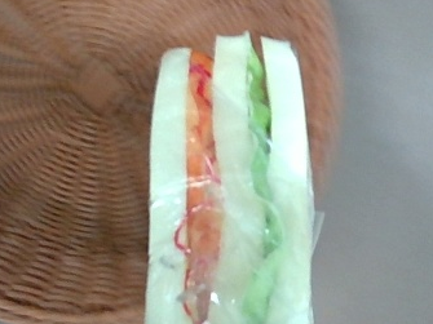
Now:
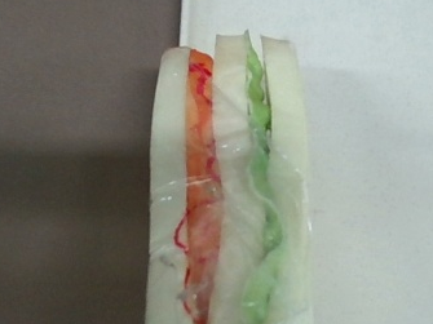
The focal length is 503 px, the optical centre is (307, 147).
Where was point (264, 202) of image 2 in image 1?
moved
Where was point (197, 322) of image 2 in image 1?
moved
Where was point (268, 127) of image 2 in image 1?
moved
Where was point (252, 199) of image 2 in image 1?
moved
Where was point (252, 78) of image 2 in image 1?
moved
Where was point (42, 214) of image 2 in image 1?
out of view
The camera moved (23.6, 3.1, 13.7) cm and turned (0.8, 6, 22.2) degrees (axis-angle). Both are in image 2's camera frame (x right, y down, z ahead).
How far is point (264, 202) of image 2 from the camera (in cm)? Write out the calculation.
Same point in image 1: it moved, so can't triangulate
Depth by eye ~ 14.2 cm
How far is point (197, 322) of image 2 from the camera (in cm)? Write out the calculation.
Same point in image 1: it moved, so can't triangulate
Depth by eye ~ 12.1 cm
